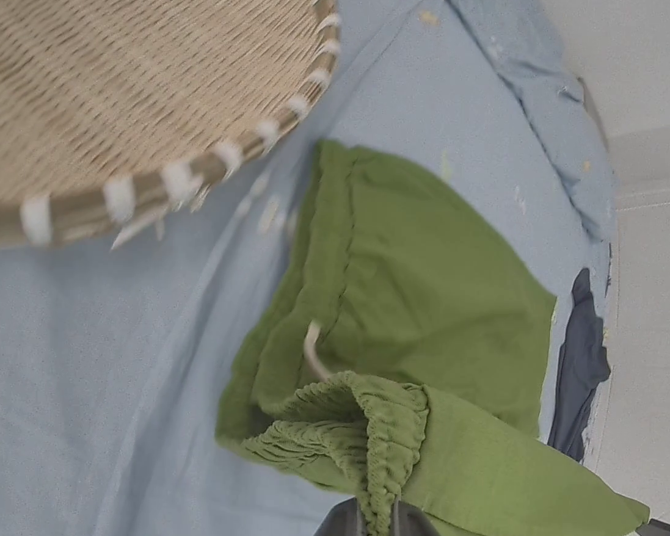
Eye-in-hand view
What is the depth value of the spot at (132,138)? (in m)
0.167 m

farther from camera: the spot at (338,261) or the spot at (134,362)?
the spot at (338,261)

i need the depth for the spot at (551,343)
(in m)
0.500 m

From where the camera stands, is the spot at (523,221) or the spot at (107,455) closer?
the spot at (107,455)

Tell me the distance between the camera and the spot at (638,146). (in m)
1.158 m

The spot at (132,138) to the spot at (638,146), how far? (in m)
1.976 m

